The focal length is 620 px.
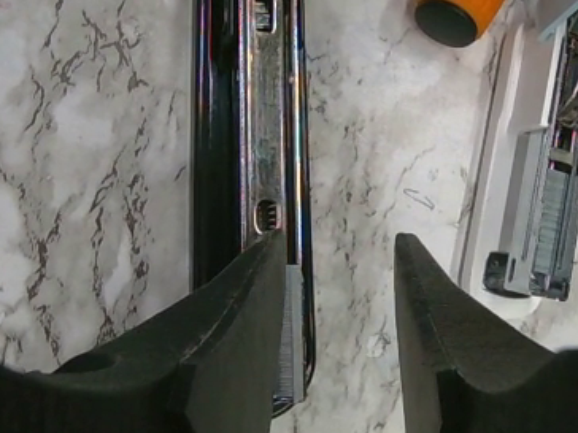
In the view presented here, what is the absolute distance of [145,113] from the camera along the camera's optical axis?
0.187 metres

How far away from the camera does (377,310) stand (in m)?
0.205

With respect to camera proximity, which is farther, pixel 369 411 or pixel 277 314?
pixel 369 411

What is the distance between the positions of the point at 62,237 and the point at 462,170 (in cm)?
12.8

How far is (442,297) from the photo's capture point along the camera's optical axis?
0.100 meters

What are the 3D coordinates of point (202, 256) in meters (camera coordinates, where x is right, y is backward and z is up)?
(-0.024, -0.179, -0.011)

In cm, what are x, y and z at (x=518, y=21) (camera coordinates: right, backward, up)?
(8.4, -21.5, 7.1)

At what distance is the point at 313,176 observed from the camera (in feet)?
0.654

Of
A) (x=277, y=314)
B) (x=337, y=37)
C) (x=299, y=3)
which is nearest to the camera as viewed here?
(x=277, y=314)

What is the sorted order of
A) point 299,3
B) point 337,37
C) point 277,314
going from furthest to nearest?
1. point 337,37
2. point 299,3
3. point 277,314

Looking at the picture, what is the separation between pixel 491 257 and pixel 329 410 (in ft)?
0.237

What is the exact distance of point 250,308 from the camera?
10.1cm

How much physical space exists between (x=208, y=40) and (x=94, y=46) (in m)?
0.035

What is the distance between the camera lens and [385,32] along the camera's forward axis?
0.204m

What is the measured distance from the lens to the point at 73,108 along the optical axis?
18.3 cm

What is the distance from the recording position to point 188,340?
0.088 metres

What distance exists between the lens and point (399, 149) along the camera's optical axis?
20.6 centimetres

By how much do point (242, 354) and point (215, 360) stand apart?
0.047ft

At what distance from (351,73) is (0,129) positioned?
104 millimetres

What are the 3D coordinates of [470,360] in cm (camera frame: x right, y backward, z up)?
(2.2, -7.5, -1.8)

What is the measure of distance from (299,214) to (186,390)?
10.6 cm

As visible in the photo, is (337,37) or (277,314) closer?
(277,314)

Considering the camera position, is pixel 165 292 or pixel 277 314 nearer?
pixel 277 314
